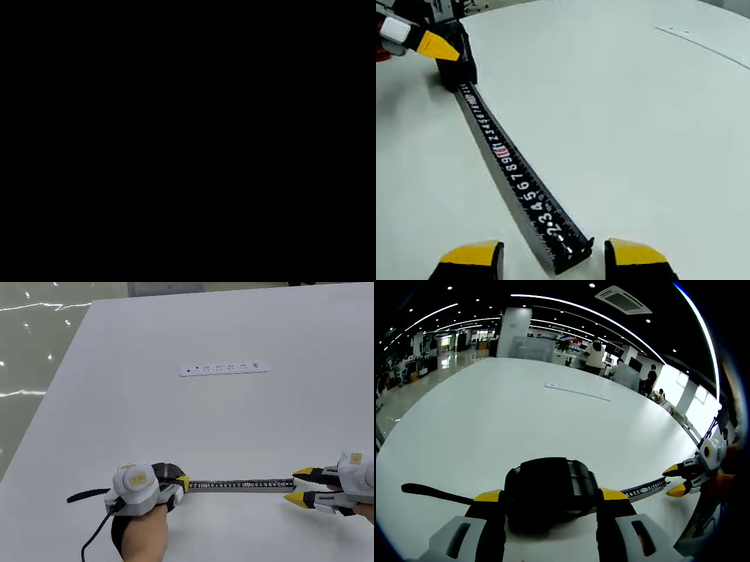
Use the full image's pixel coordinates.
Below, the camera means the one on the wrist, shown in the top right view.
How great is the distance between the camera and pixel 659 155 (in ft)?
0.64

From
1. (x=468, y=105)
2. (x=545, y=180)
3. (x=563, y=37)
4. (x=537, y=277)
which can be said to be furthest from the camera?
(x=563, y=37)

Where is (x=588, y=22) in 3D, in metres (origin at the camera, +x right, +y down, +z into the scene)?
(0.058, -0.249, 0.476)

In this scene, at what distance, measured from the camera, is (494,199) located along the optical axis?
0.17 metres

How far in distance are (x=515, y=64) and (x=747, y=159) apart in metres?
0.31

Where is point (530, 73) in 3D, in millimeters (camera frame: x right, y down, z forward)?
(-42, -87, 310)

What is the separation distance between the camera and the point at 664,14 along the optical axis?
55.3cm

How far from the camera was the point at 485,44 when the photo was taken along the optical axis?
406mm

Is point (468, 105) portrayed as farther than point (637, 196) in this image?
Yes

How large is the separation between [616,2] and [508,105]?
0.58 metres

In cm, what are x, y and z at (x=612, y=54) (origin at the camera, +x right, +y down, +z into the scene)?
(7.5, -12.6, 34.5)

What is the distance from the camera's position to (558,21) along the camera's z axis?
0.49 m

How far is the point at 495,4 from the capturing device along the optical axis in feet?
12.12

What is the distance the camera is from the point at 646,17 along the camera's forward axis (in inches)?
20.28

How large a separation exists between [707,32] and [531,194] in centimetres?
54.8

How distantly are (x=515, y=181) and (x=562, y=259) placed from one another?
0.216ft

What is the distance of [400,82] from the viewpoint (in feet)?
1.06

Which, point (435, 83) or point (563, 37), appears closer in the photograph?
point (435, 83)

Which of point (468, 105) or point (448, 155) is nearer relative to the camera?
point (448, 155)

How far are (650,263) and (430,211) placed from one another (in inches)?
6.00

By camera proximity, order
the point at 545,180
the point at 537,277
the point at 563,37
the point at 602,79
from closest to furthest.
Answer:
the point at 537,277
the point at 545,180
the point at 602,79
the point at 563,37

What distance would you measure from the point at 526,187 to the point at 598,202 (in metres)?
0.05

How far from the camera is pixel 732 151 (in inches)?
7.64
